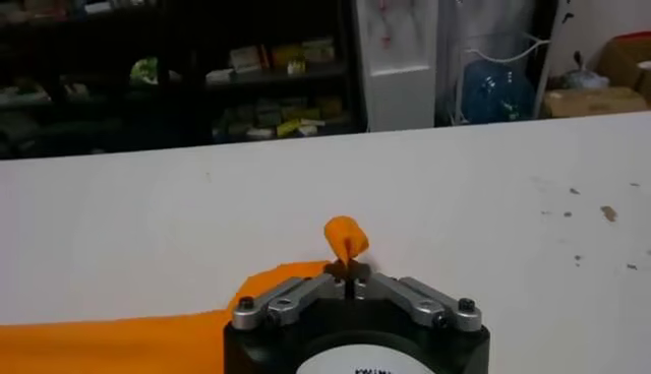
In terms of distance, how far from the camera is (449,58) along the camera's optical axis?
4.954 feet

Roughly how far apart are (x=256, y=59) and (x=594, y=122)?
157.7cm

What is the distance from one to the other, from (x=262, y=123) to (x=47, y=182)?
56.28 inches

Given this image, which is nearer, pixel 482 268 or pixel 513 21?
pixel 482 268

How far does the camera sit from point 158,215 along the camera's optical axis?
360 mm

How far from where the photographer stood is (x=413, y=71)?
1.377m

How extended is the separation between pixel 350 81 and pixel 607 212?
4.410ft

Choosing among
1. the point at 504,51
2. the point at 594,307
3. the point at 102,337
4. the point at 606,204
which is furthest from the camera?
the point at 504,51

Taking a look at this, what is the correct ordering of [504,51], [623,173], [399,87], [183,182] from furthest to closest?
1. [504,51]
2. [399,87]
3. [183,182]
4. [623,173]

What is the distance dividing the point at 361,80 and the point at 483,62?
550 millimetres

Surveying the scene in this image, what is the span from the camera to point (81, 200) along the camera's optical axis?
1.345 feet

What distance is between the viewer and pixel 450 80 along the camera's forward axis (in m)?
1.539

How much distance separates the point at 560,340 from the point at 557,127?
249mm

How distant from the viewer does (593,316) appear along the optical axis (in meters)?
0.206

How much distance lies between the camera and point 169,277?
29.0cm

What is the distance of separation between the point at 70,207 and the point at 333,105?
59.62 inches

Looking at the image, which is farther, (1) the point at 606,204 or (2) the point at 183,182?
(2) the point at 183,182

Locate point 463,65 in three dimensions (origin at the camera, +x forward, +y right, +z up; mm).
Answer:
(1475, 597, 546)

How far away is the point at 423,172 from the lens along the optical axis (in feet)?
1.117

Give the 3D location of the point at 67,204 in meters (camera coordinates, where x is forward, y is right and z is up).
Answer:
(0.407, -0.323, -0.020)

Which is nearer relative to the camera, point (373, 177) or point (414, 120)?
point (373, 177)

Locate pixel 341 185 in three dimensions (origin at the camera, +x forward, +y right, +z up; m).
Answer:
(0.347, 0.012, 0.003)

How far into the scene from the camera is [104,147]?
3.308ft
